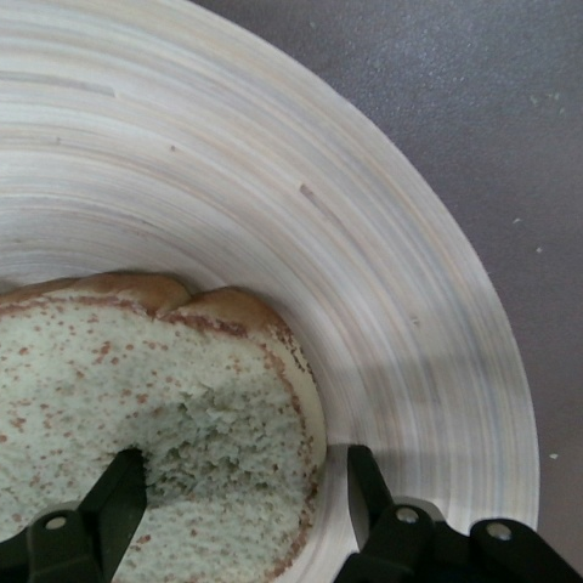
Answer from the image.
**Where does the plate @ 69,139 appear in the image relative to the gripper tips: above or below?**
above

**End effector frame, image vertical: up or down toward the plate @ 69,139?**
up

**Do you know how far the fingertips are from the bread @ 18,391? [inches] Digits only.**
3.0

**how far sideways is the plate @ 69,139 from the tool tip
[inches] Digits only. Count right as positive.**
-1.8

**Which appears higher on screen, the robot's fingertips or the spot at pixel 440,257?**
the spot at pixel 440,257

